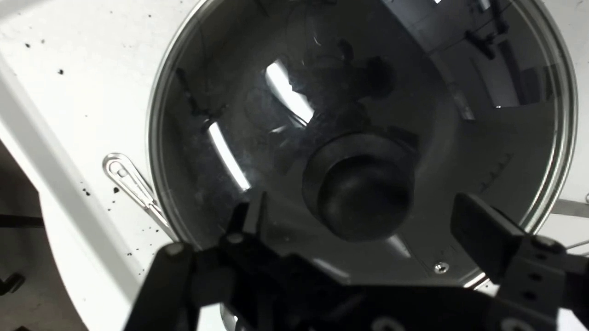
<question>Which is more close to camera, point column 54, row 296 or point column 75, row 31?</question>
<answer>I'd say point column 75, row 31.</answer>
<question>Would you say point column 480, row 242 is behind point column 56, row 53, depth-wise, from the camera's view?</question>
<answer>nope</answer>
<question>Now determine: point column 85, row 65 or point column 478, row 215, which is farther from the camera?</question>
<answer>The farther one is point column 85, row 65.</answer>
